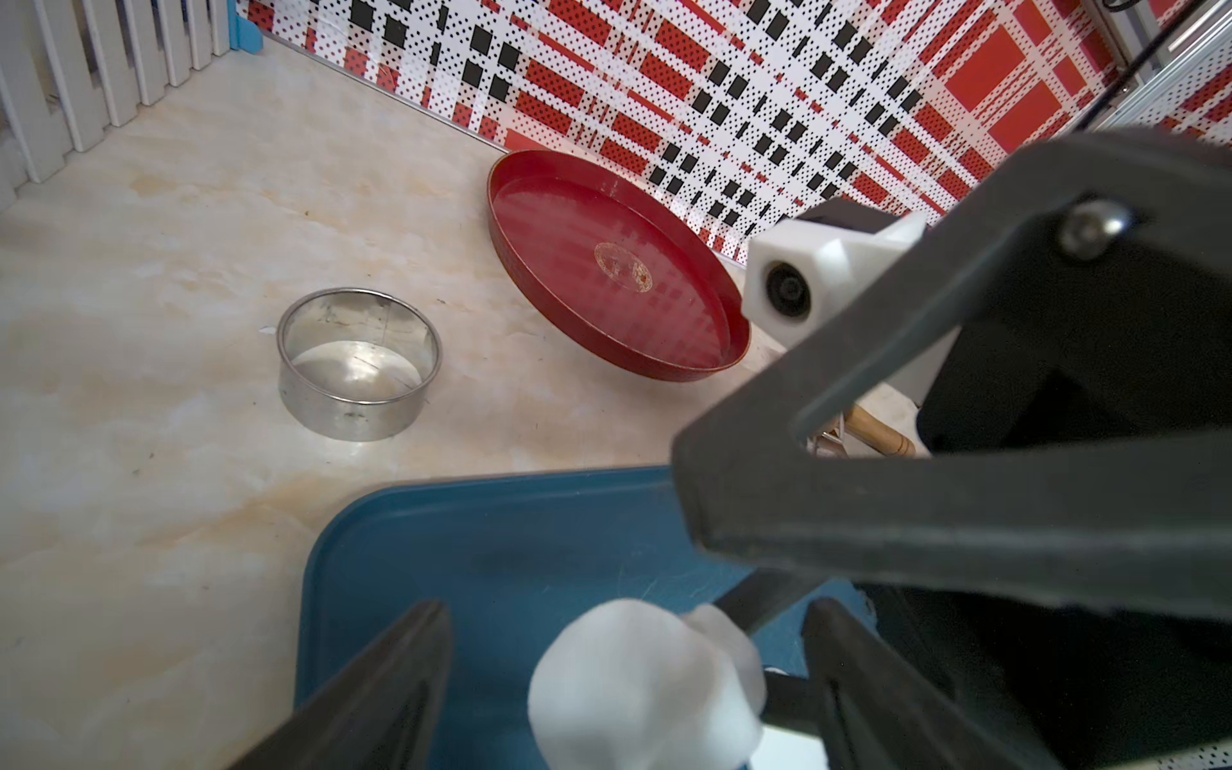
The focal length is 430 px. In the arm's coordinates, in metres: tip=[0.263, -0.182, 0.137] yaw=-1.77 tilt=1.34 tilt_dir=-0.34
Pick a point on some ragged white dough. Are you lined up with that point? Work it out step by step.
Ragged white dough: at (647, 683)
Spot straight below the gripper: (609, 633)
Error right in the image ≈ 0.006 m
Error up in the image ≈ -0.009 m
Image right, in the arm's axes = (cos(yaw), sin(yaw)) = (cos(-1.77), sin(-1.77)) = (-0.198, -0.980)
Image up, in the arm's axes = (-sin(yaw), cos(yaw)) = (0.980, -0.198)
Move = error right × image right + error up × image up = 0.006 × (-0.198, -0.980) + (-0.009) × (0.980, -0.198) = (-0.010, -0.004) m
Target = tip + move = (0.263, -0.182) + (-0.010, -0.004) = (0.253, -0.186) m
Distance to move = √((-0.010)² + (-0.004)²) = 0.011 m
Lined up (within 0.02 m)? 0.011 < 0.02, so yes
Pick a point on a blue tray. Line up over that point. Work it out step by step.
Blue tray: at (523, 549)
Spot straight below the gripper: (609, 633)
Error right in the image ≈ 0.010 m, after correcting for the viewing angle (in raw pixels, the point is left of the landing spot)
Error up in the image ≈ 0.072 m
Image right, in the arm's axes = (cos(yaw), sin(yaw)) = (cos(-1.77), sin(-1.77)) = (-0.198, -0.980)
Image up, in the arm's axes = (-sin(yaw), cos(yaw)) = (0.980, -0.198)
Move = error right × image right + error up × image up = 0.010 × (-0.198, -0.980) + 0.072 × (0.980, -0.198) = (0.069, -0.024) m
Target = tip + move = (0.263, -0.182) + (0.069, -0.024) = (0.332, -0.206) m
Distance to move = √(0.069² + (-0.024)²) = 0.073 m
Already lined up (within 0.02 m)? 0.073 ≥ 0.02, so no
